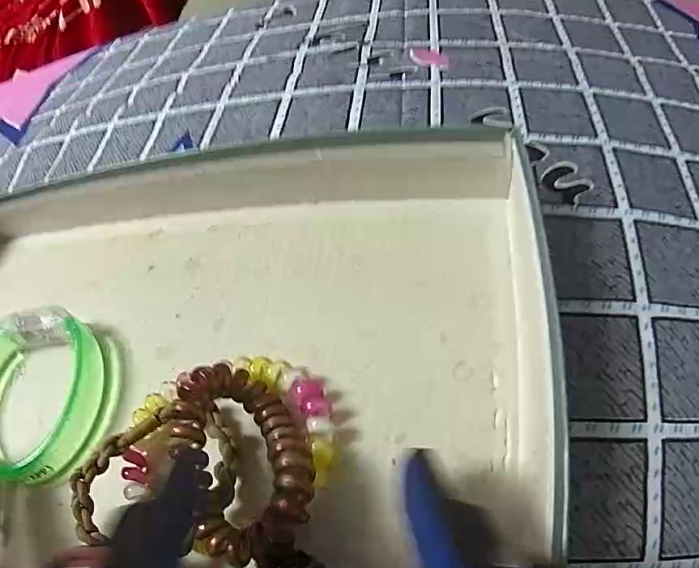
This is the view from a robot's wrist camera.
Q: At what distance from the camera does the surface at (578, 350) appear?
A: That's 15.1 centimeters.
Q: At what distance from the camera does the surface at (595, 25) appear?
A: That's 25.8 centimeters.
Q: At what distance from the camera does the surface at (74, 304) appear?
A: That's 20.1 centimeters.
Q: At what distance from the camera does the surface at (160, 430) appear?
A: That's 14.6 centimeters.
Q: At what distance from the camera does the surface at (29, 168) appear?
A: That's 28.7 centimeters.
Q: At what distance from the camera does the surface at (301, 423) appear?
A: That's 14.1 centimeters.
